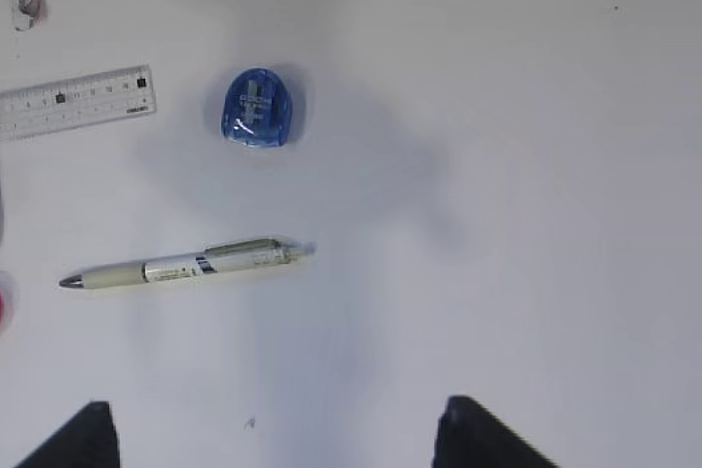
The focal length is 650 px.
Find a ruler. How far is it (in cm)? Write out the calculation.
Pixel: (69, 104)
Edge pixels: (19, 90), (28, 137)
Size in the image = √((28 − 19)² + (137 − 90)²) = 48 px
Actual size ≈ 2.9 cm
Distance = focal length × actual size ÷ size in the image = 650 × 2.9 ÷ 48 = 39.3 cm
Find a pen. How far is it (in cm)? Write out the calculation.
Pixel: (259, 252)
Edge pixels: (60, 281), (309, 246)
Size in the image = √((309 − 60)² + (281 − 246)²) = 251 px
Actual size ≈ 14.9 cm
Distance = focal length × actual size ÷ size in the image = 650 × 14.9 ÷ 251 = 38.6 cm
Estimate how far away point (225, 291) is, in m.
0.376
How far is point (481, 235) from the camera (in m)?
0.349
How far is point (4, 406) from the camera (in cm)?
40.3
